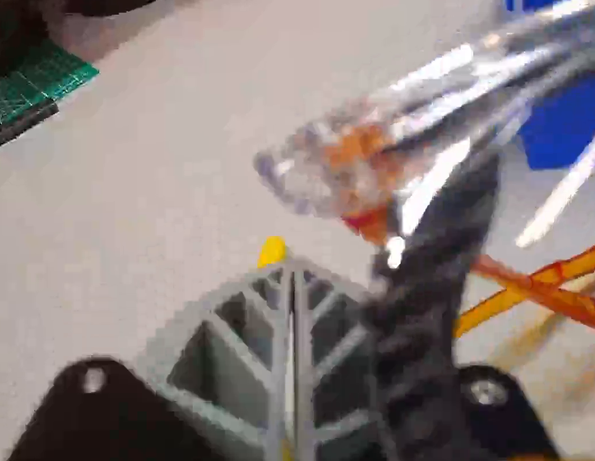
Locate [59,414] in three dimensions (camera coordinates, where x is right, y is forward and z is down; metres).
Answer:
(-0.032, 0.076, 0.025)

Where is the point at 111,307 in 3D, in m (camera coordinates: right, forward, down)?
(-0.066, 0.203, 0.029)

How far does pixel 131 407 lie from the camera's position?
0.257 ft

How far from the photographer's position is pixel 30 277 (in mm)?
223

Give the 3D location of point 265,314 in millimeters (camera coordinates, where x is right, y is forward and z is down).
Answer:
(-5, 102, 15)

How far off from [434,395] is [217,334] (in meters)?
0.04

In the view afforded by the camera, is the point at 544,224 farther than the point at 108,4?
No

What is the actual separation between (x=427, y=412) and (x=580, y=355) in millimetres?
95

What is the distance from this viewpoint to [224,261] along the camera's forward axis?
204mm

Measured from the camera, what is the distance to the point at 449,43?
0.26 metres

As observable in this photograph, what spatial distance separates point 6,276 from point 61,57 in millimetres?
186

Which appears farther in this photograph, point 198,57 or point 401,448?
point 198,57

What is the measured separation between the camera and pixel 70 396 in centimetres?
7.9

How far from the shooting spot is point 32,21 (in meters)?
0.38

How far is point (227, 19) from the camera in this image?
0.33 meters

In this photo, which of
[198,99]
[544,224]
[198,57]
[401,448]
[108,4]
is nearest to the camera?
[401,448]

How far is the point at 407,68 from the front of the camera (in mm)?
252

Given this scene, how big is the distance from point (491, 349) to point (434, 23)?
17.8 centimetres

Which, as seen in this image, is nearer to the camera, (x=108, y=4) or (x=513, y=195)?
(x=513, y=195)

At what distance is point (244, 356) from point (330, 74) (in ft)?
0.65

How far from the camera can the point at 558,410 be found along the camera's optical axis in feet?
0.47

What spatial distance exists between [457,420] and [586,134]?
0.460 feet

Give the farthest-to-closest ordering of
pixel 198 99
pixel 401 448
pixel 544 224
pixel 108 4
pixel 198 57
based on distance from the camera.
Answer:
pixel 108 4 > pixel 198 57 > pixel 198 99 > pixel 544 224 > pixel 401 448
